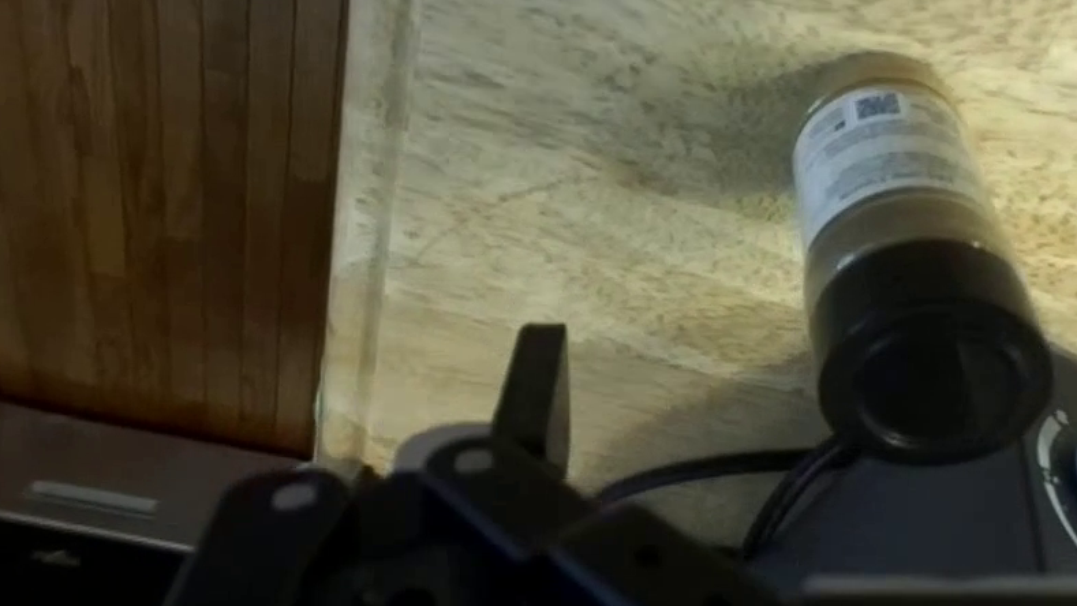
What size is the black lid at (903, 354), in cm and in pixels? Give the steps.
True size: about 4.0 cm
Edge pixels: (820, 365), (1042, 338)
Size in pixels = sqrt((1042 - 820)^2 + (365 - 338)^2) = 224 px
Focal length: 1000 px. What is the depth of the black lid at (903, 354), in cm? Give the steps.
Distance from the camera = focal length * true size / size in pixels = 1000 * 4.0 / 224 = 17.9 cm
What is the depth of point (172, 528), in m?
1.452
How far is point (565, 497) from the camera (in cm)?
10.5
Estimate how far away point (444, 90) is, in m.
0.267
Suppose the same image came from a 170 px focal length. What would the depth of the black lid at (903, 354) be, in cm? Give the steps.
Distance from the camera = focal length * true size / size in pixels = 170 * 4.0 / 224 = 3.0 cm
